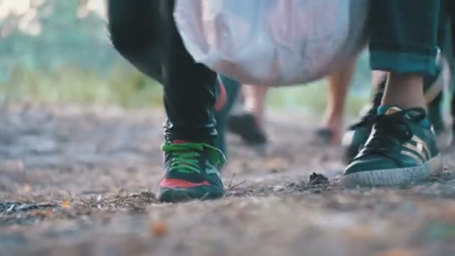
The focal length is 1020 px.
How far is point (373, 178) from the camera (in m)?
1.910
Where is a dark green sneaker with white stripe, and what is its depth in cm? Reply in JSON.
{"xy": [396, 150], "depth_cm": 194.9}
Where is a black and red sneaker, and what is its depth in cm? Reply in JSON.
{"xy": [191, 172], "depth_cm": 198.2}
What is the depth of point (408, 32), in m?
1.938
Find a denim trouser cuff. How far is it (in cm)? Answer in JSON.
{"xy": [403, 62], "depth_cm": 193.1}
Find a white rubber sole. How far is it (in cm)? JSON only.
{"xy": [394, 175], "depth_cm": 191.9}
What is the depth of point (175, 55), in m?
2.008
